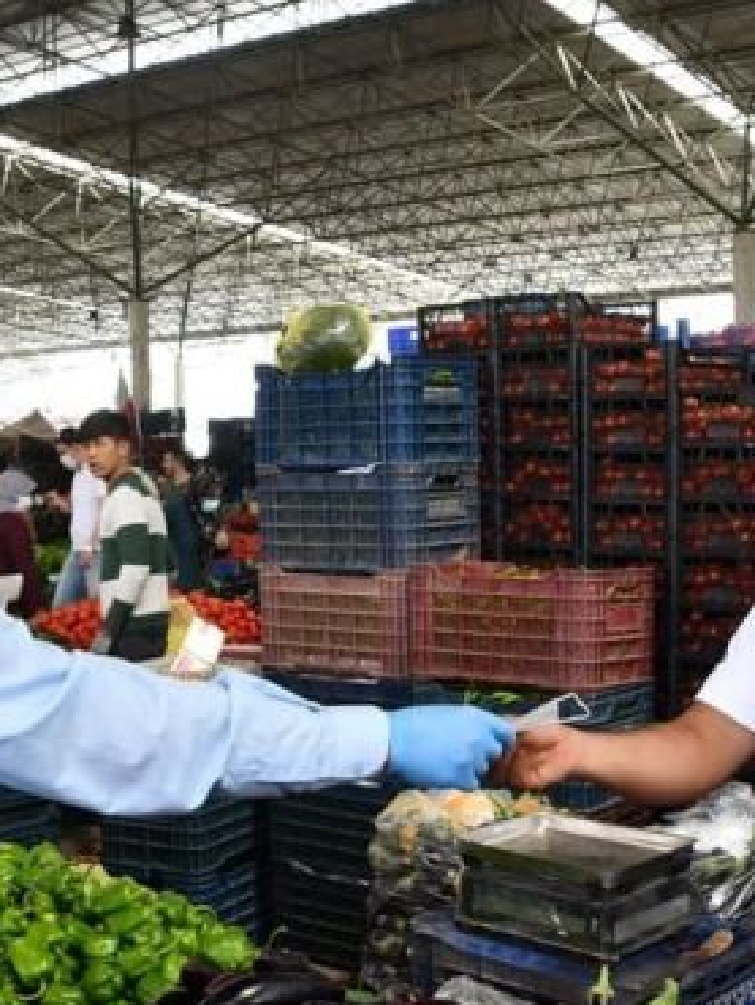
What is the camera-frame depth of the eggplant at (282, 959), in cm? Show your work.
Edges: (253, 961), (311, 964)
True span across the view ≈ 10.7 cm
Span in the image = √((311 - 253)² + (964 - 961)²) = 58 px
Focal length ≈ 1320 px
Distance = focal length · true span / span in the image = 1320 · 10.7 / 58 = 243.5 cm
